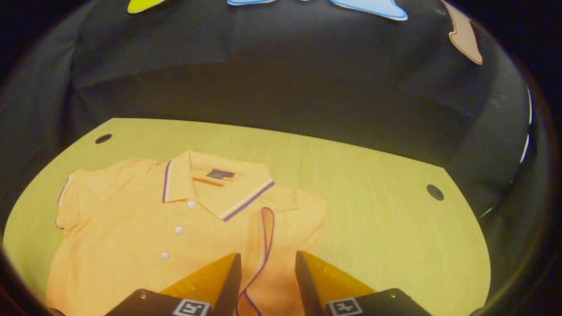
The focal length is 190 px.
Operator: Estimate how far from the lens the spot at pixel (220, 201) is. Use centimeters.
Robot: 23.2 centimeters
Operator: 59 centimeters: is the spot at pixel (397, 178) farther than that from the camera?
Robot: no
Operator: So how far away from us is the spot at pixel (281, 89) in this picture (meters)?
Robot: 0.367 meters
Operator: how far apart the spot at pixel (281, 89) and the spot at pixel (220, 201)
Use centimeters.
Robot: 27.4 centimeters
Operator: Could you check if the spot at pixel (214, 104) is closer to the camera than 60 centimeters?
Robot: yes
